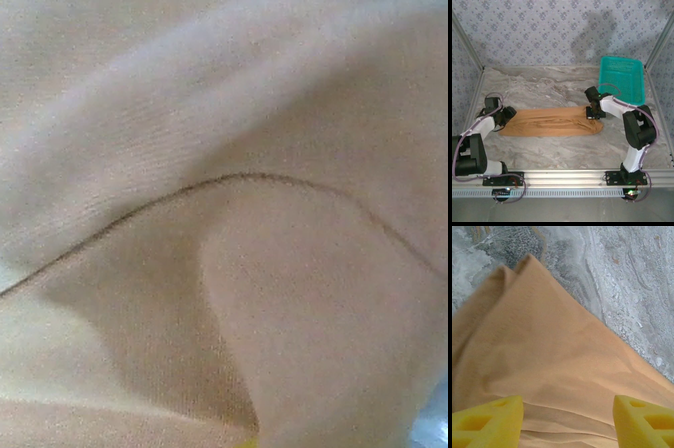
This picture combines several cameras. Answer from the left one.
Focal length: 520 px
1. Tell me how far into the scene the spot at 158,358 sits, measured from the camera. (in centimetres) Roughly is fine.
That's 10 centimetres.
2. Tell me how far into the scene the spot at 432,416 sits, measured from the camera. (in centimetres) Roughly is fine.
That's 10 centimetres.
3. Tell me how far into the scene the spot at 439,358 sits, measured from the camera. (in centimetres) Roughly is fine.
That's 8 centimetres.
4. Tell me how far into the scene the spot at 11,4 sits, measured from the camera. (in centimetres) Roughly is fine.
That's 10 centimetres.
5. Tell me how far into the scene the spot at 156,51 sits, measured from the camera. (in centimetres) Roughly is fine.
That's 9 centimetres.
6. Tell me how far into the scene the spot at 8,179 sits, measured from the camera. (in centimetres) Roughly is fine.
That's 10 centimetres.
